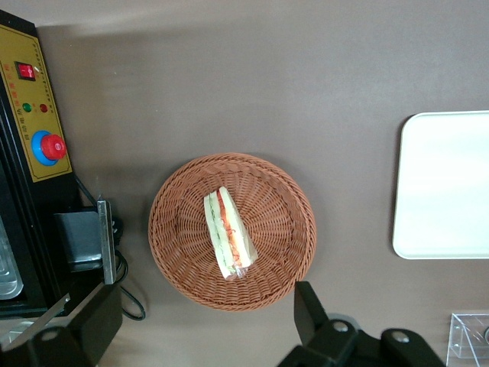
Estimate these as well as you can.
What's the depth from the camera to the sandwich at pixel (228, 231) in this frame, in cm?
47.6cm

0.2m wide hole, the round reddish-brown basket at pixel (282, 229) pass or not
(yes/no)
no

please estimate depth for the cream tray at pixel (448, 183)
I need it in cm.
52.2cm

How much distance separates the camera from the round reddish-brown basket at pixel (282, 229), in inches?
21.6in

